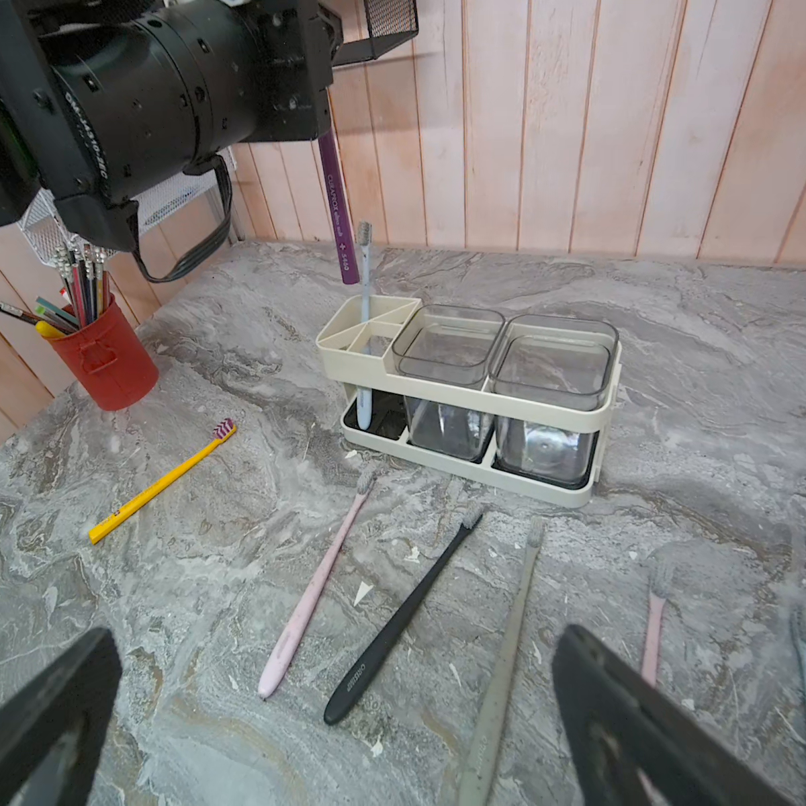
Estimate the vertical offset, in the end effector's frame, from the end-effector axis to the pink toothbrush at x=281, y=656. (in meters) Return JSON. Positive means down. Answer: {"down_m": 0.219}
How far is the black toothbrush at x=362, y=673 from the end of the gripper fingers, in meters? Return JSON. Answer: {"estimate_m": 0.250}
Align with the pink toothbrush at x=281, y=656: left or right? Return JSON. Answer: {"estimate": "left"}
